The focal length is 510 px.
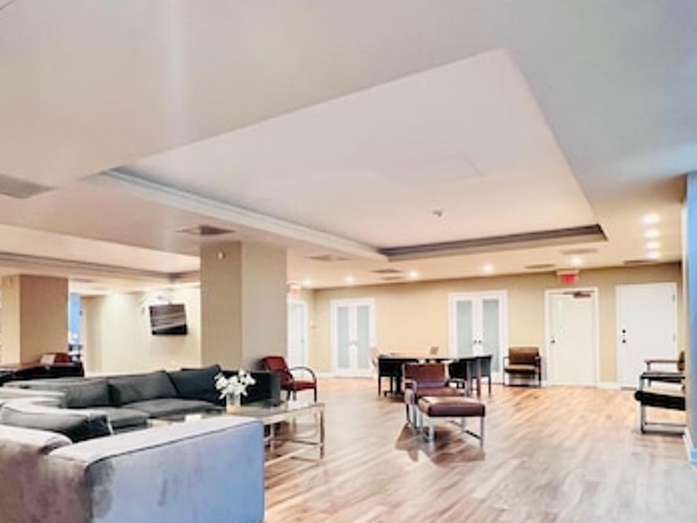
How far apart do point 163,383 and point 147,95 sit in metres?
3.60

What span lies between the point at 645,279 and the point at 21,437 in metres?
11.1

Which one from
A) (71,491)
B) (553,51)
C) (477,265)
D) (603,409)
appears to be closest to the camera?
(71,491)

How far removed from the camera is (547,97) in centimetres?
315

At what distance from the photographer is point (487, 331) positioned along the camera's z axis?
12.0 meters

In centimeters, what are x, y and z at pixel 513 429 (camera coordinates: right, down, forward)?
(199, 208, 610)

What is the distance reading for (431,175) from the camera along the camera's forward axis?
5052 millimetres

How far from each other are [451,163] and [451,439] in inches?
115

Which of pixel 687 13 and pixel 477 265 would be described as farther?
pixel 477 265

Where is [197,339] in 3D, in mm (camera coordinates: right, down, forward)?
(-3728, 1974, 12194)

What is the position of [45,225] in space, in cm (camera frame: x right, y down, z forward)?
(-345, -37, 573)

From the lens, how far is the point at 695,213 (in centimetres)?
471

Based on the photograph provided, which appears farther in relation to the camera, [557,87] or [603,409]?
[603,409]

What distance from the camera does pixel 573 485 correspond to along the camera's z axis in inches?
151

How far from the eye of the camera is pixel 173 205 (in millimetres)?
5168

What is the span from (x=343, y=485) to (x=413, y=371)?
8.40 feet

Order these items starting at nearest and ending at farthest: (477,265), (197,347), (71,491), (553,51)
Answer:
(71,491) < (553,51) < (477,265) < (197,347)

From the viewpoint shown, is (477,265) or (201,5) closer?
(201,5)

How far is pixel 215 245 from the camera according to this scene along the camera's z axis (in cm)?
716

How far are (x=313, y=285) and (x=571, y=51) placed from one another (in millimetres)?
10928

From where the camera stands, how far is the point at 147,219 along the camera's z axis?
563 cm

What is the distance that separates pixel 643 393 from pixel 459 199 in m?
3.10

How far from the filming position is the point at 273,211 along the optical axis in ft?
20.3
